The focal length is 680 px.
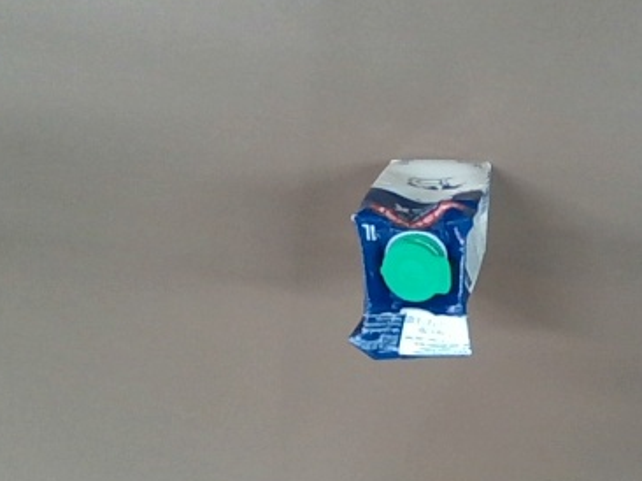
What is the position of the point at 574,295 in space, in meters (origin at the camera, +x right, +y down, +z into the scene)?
(0.195, 0.042, 0.503)

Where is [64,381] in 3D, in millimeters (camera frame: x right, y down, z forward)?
(-232, 130, 638)

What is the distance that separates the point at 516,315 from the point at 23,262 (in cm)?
42.0

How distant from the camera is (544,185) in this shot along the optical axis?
1.603ft

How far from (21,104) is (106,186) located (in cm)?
8.9

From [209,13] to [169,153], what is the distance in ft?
0.36

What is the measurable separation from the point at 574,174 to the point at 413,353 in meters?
0.23

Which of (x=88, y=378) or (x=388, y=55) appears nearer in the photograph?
(x=388, y=55)

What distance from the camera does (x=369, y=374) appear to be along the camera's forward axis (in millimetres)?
563

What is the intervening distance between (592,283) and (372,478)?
257 mm

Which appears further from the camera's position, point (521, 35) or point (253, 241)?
point (253, 241)

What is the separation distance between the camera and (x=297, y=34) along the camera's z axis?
507 mm

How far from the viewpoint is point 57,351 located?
63.1 cm

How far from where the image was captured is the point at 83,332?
61.9 cm

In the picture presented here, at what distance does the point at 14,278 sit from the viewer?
2.036ft

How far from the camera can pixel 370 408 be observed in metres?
0.57

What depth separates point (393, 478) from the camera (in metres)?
0.58

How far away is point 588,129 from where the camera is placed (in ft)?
1.54

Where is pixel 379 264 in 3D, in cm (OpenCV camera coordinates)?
(3.0, 1.2, 33.8)

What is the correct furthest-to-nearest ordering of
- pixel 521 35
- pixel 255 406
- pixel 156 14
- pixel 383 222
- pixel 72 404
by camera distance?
pixel 72 404, pixel 255 406, pixel 156 14, pixel 521 35, pixel 383 222

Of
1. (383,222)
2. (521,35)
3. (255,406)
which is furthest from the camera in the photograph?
(255,406)

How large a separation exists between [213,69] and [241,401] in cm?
27.7

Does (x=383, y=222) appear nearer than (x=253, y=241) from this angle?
Yes
